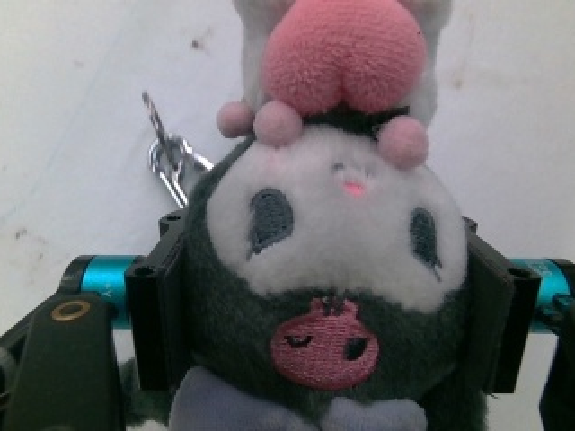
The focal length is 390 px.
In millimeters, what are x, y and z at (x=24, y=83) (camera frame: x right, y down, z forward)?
(-126, -63, 181)

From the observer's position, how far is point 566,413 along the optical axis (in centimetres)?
6.4

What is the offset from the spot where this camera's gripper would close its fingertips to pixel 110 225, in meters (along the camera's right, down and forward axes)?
(-0.079, -0.003, 0.044)

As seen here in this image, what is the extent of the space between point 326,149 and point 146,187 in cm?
11.9

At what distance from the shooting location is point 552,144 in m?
0.16

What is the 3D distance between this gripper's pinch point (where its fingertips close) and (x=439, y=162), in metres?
0.08

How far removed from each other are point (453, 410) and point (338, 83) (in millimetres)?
64

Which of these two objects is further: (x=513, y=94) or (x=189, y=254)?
(x=513, y=94)

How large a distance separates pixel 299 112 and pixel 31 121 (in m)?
0.16

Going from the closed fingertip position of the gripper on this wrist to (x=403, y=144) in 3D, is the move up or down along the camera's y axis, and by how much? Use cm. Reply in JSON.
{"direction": "up", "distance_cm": 1.9}

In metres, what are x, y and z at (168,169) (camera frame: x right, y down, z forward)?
(-0.050, -0.019, 0.163)

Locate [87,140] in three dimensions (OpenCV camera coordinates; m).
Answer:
(-0.089, -0.033, 0.170)

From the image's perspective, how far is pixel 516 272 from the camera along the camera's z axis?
0.221 ft

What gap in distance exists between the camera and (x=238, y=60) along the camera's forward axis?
17.8 cm

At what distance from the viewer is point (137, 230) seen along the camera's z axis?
15.7 cm

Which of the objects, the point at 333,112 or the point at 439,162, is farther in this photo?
the point at 439,162

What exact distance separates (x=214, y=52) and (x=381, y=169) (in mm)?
144

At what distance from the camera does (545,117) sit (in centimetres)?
16.3

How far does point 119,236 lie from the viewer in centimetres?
15.7

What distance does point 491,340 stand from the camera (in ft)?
0.22

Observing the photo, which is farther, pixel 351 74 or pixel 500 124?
pixel 500 124

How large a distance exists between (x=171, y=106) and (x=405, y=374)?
0.495ft

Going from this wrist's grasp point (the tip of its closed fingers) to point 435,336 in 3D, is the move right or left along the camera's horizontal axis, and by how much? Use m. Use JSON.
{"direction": "right", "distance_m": 0.017}

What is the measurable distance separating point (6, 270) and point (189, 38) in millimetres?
130

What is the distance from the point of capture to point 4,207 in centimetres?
16.3
